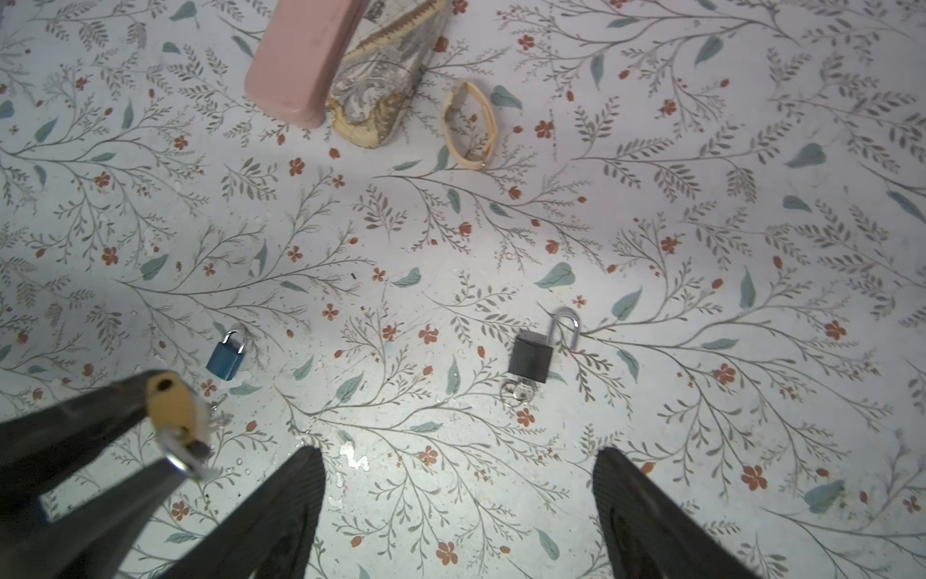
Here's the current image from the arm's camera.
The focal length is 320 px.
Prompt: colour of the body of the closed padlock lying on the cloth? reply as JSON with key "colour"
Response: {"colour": "blue"}

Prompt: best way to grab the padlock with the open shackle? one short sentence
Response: Grip it by the sides of its solid body, not by the loose open shackle.

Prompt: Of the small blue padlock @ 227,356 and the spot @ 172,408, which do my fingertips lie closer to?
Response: The spot @ 172,408 is closer.

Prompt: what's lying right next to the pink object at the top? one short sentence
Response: A crinkly, see-through packet with tan edges is right next to the pink object.

